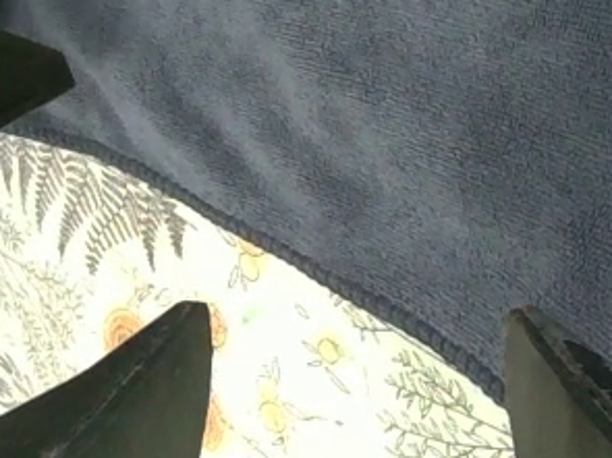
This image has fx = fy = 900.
Operator: Tell me the distance from the viewpoint to the surface at (183, 245).
Robot: 31.4 centimetres
Operator: Say which is more distant from the camera: the surface at (272, 23) or the surface at (19, 284).
Robot: the surface at (19, 284)
Operator: How far off is the surface at (442, 291) from whoever took this picture?
Robot: 22.0 centimetres
Operator: Estimate how far the surface at (272, 23) lies from the surface at (442, 291) in the physical scene.
Robot: 8.2 centimetres
Operator: checking depth order, the surface at (444, 289) or the surface at (9, 266) nearer the camera?
Robot: the surface at (444, 289)
